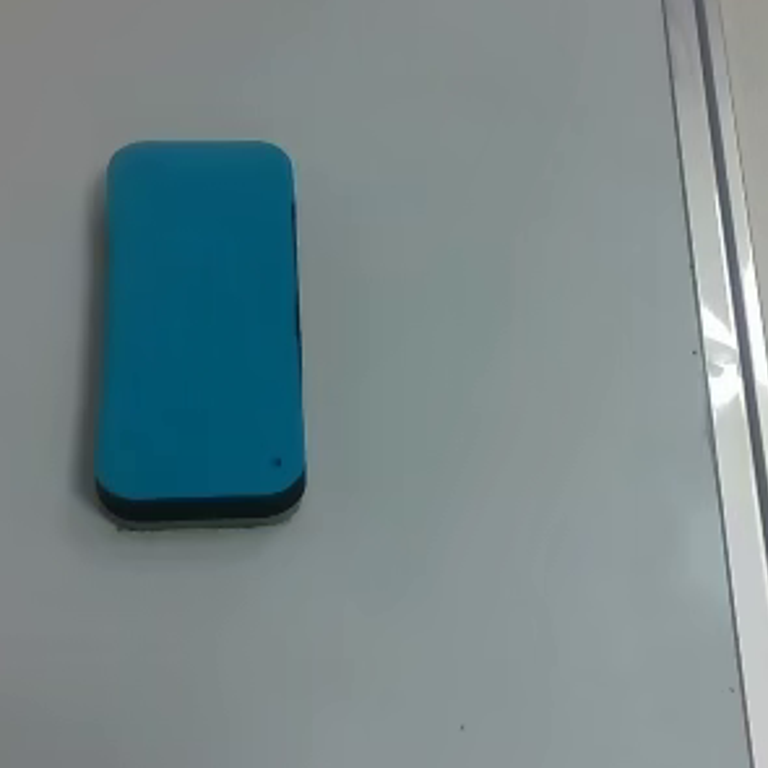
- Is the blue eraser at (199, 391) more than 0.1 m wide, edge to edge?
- no
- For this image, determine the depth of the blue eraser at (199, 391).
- 41.2 cm
